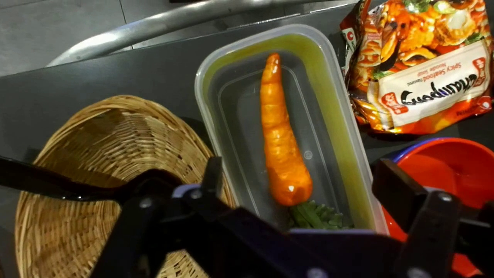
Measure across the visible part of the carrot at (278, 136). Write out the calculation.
Actual size ≈ 12.1 cm
Edge pixels: (262, 75), (296, 204)
Size in the image = √((296 - 262)² + (204 - 75)²) = 133 px
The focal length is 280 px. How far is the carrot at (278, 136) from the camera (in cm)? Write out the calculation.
Depth = focal length × actual size / size in the image = 280 × 12.1 / 133 = 25.5 cm
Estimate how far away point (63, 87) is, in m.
0.266
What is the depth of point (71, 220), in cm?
26.2
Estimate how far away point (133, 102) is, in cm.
20.2
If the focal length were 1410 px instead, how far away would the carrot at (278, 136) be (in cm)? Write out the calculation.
Depth = focal length × actual size / size in the image = 1410 × 12.1 / 133 = 128.3 cm
